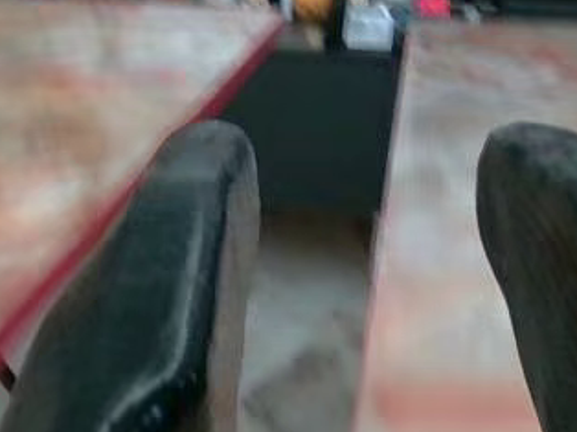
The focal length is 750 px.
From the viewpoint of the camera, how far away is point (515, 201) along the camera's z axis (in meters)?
0.087

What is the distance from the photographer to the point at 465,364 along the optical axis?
25.7 cm

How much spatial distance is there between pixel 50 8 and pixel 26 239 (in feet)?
2.009

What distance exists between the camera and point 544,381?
80 millimetres

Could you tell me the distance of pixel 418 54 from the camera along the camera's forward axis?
2.347 feet

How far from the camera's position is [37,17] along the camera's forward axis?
0.817 meters

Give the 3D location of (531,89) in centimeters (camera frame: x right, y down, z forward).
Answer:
(19.7, -10.3, 60.3)

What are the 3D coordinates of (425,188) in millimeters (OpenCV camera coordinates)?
(73, -15, 398)

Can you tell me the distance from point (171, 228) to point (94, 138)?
0.403m

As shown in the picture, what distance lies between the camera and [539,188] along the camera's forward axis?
3.13 inches

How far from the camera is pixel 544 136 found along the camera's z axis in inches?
3.48

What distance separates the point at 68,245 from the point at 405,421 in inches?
6.80

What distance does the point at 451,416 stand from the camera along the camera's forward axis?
233mm

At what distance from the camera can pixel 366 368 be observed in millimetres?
257

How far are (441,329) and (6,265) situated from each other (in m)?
0.180

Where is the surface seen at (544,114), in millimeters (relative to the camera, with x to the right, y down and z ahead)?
(182, -72, 530)
